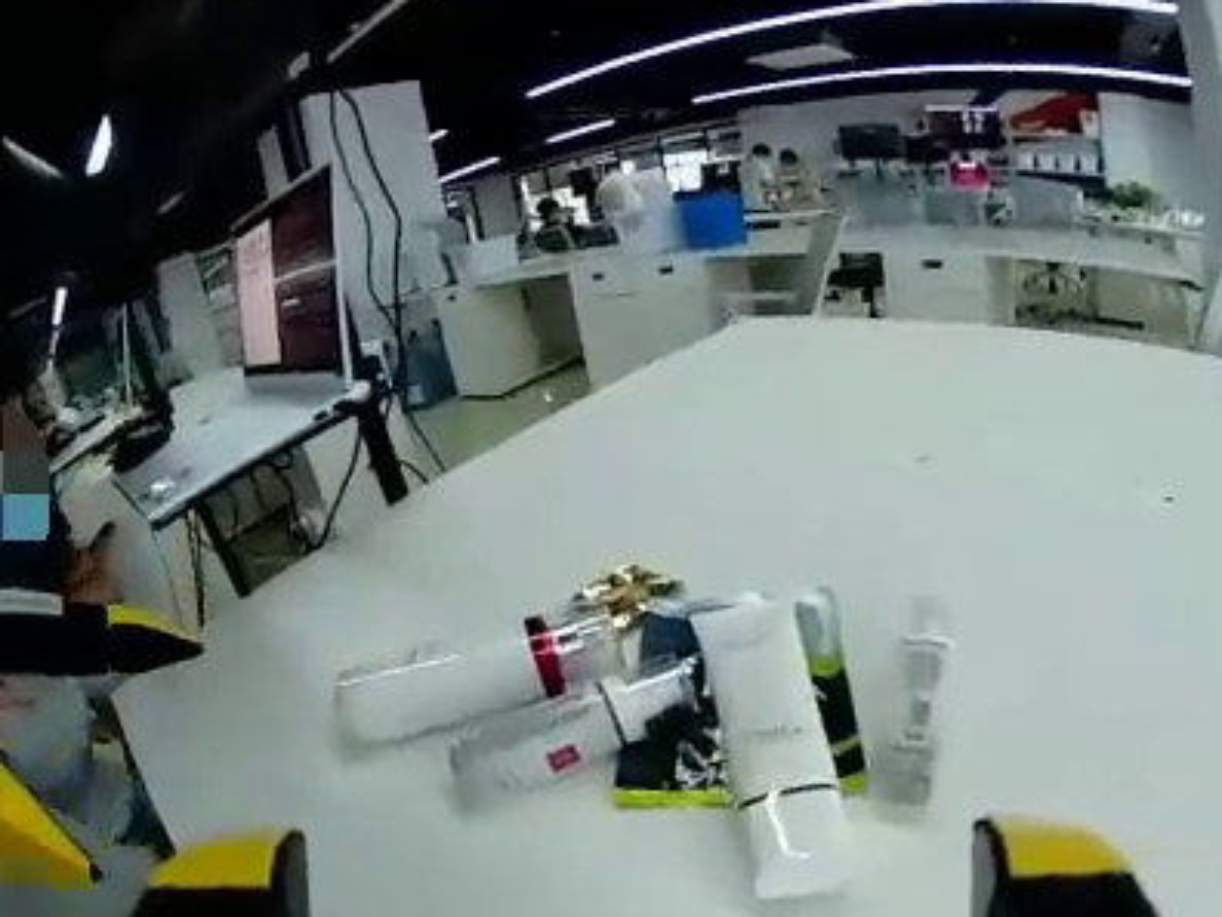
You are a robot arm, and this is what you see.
Prompt: Which side of the dark flat packet at (658, 773), left or right as the camera sees it, would you poke so that it slides closer to the slim pale bottle at (911, 708)?
Response: left

Prompt: Which way do you tap the slim pale bottle at (911, 708), right or left in this view, to close the gap between it and the dark flat packet at (658, 773)?
Response: left

